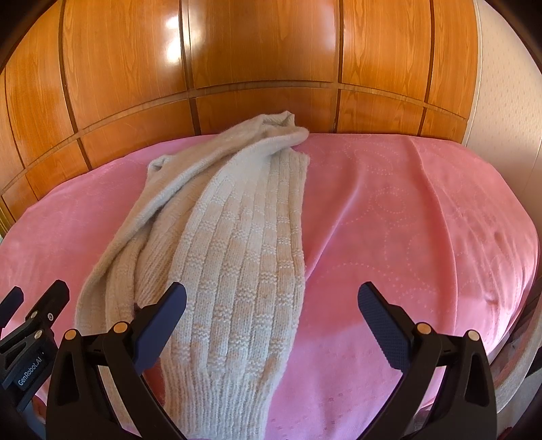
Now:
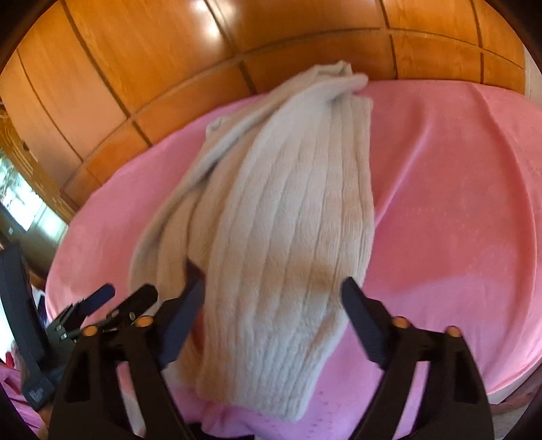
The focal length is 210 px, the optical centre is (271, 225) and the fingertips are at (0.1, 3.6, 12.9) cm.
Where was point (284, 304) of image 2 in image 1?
[232, 349]
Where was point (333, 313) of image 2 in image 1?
[275, 355]
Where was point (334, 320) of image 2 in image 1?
[276, 360]
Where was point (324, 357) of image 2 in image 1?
[271, 391]
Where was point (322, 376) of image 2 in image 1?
[272, 406]
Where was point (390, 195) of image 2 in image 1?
[320, 250]
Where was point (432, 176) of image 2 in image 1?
[358, 231]
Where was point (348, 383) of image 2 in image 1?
[294, 409]
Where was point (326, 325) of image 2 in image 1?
[270, 364]
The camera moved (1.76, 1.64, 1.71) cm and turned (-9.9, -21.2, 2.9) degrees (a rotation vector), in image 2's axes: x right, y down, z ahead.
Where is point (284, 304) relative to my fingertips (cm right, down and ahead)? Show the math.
Match in image 1: (232, 349)
Lens distortion: too large to triangulate
Depth ≈ 13.9 cm
Right of the camera ≈ 0.9 cm
Down from the camera ≈ 5.5 cm
Offset = (right, down, depth) - fingertips = (0.9, 5.5, 13.9) - (0.1, 3.6, 12.9) = (0.8, 1.9, 1.0) cm
Between the fingers? no
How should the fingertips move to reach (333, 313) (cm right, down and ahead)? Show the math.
Match in image 1: (275, 355)
Lens distortion: too large to triangulate
Depth ≈ 13.1 cm
Right of the camera ≈ 4.3 cm
Down from the camera ≈ 6.1 cm
Offset = (right, down, depth) - fingertips = (4.3, 6.1, 13.1) - (0.1, 3.6, 12.9) = (4.2, 2.5, 0.2) cm
Between the fingers? no
